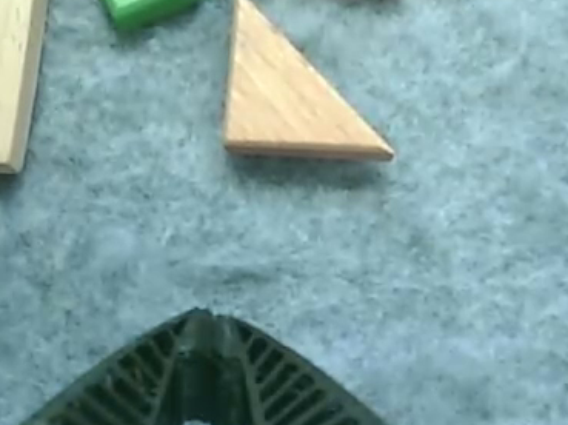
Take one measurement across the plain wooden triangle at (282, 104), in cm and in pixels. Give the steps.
True span ≈ 2.4 cm
Opposite edges: (234, 151), (317, 71)
Span in the image = √((317 - 234)² + (151 - 71)²) = 115 px
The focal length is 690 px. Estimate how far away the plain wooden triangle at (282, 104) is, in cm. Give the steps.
Distance = focal length · true span / span in the image = 690 · 2.4 / 115 = 14.4 cm
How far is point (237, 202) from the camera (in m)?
0.15
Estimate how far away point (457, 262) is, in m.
0.15
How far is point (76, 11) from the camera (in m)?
0.16
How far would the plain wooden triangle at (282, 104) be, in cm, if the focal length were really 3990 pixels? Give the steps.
Distance = focal length · true span / span in the image = 3990 · 2.4 / 115 = 83.3 cm
